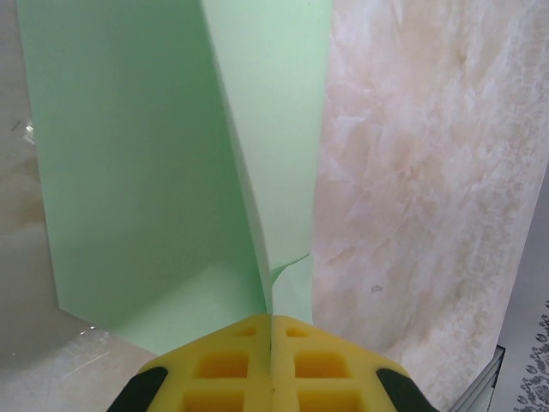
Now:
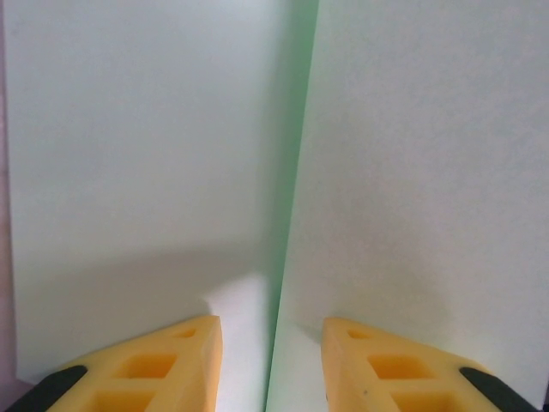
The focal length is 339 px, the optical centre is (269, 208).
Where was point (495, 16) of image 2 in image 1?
out of view
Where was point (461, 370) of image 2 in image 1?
on the gripper
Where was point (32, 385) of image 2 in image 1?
on the gripper
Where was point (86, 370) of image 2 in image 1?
on the gripper
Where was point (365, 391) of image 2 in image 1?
on the gripper
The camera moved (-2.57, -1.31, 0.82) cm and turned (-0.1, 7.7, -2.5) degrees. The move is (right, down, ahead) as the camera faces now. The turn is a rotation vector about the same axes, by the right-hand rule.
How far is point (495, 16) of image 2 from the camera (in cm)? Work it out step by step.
In image 1: out of view, so can't triangulate
Depth by eye ≈ 6.4 cm
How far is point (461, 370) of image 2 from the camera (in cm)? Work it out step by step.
In image 1: it moves with the camera, so can't triangulate
Depth by eye ≈ 6.2 cm
